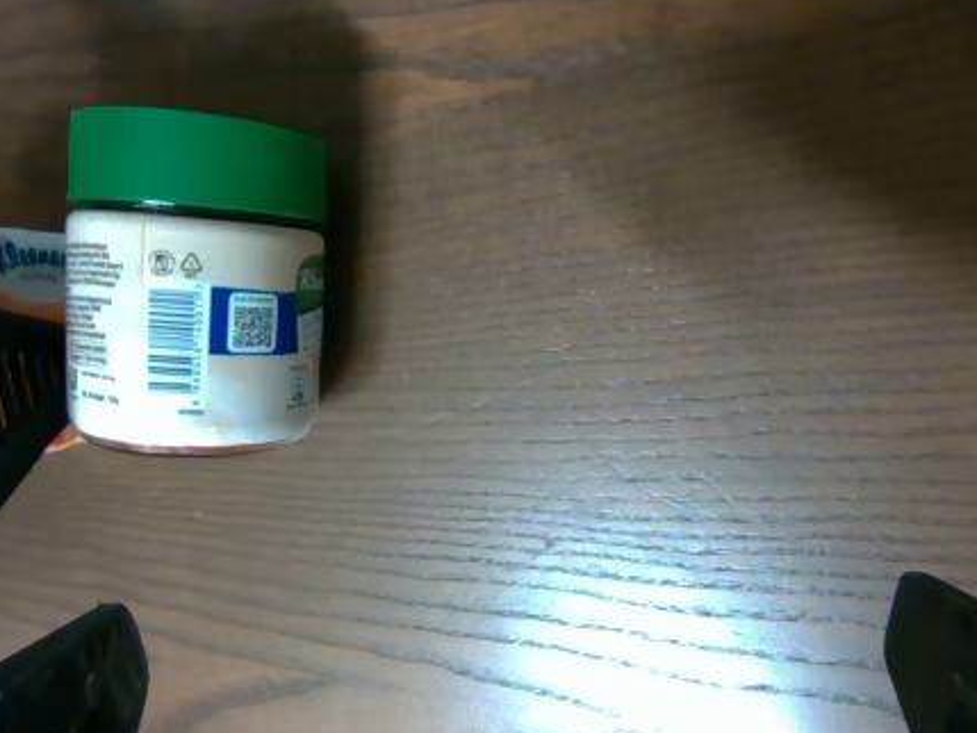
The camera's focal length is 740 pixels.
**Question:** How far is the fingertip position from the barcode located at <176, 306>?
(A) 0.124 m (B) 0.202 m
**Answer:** (A) 0.124 m

